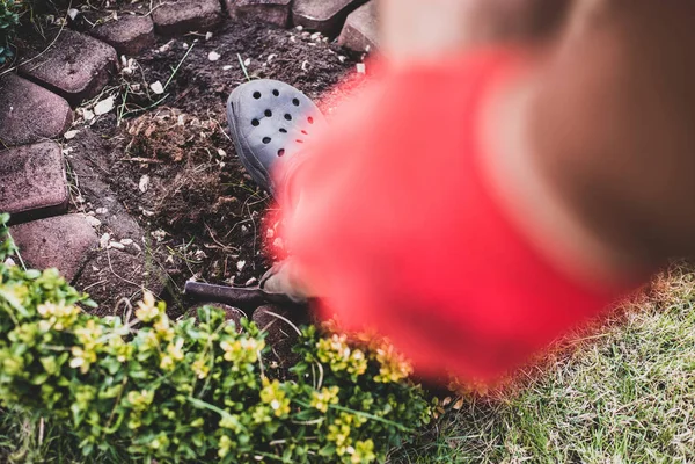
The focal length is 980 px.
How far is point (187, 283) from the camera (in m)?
1.135
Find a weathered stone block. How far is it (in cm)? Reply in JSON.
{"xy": [72, 66], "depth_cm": 120.2}
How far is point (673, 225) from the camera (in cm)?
79.1
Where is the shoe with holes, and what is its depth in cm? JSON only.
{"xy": [269, 124], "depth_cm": 116.9}
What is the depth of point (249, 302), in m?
1.141
